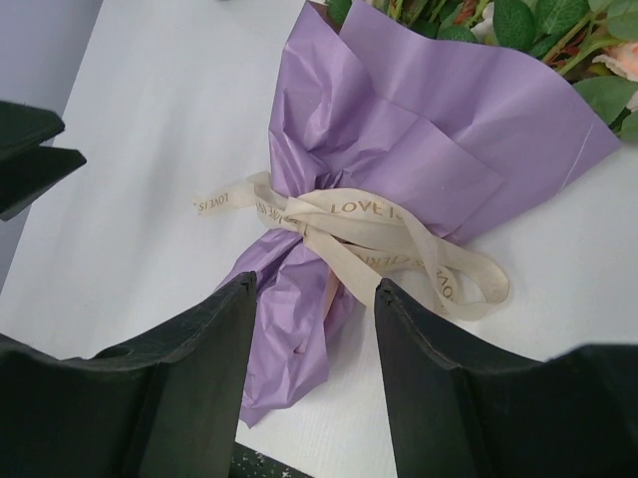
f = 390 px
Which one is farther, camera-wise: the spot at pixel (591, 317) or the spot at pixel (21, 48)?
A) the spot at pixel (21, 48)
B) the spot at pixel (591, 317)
A
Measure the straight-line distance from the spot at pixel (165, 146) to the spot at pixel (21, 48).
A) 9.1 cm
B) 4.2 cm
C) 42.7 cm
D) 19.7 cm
C
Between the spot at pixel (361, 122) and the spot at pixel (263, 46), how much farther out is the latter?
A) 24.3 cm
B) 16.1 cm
B
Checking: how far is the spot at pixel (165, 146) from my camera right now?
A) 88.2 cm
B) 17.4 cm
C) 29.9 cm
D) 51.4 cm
D
